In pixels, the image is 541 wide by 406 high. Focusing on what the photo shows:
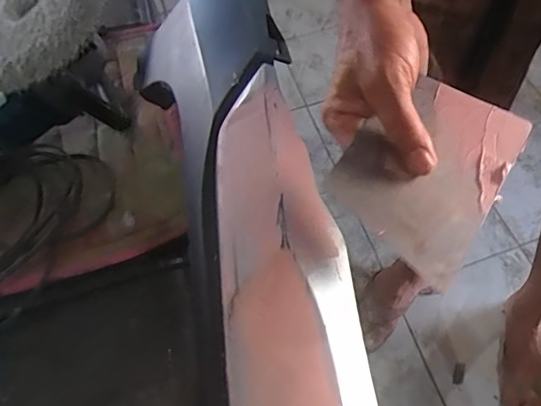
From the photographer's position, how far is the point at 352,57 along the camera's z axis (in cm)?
31.7

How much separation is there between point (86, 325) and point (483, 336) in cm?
72.4

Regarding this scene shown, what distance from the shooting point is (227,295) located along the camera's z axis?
1.136ft

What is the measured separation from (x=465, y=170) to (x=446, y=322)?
77.2 centimetres

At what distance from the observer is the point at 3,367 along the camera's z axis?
695 mm

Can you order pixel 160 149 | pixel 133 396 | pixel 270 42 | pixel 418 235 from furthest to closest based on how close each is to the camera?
pixel 160 149, pixel 270 42, pixel 133 396, pixel 418 235

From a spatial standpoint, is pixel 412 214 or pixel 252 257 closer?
pixel 412 214

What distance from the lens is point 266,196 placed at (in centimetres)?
38.9

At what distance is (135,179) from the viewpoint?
79.2 cm

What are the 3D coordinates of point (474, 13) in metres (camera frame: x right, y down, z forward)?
(0.222, -0.205, 0.525)

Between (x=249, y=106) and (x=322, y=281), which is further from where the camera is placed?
(x=249, y=106)

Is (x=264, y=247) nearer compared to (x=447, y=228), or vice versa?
(x=447, y=228)

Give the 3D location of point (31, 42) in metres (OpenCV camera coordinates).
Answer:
(-0.292, -0.201, 0.695)

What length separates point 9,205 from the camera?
0.84 m

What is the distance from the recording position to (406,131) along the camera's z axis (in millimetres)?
301

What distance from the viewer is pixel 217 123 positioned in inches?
18.31

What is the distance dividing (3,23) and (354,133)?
0.61m

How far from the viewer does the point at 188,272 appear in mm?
708

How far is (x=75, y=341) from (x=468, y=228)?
54.6 cm

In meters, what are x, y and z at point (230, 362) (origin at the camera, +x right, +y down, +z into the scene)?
(-0.023, 0.099, 0.324)

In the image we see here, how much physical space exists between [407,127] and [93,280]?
0.55 metres

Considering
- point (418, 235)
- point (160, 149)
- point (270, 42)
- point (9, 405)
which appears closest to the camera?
point (418, 235)
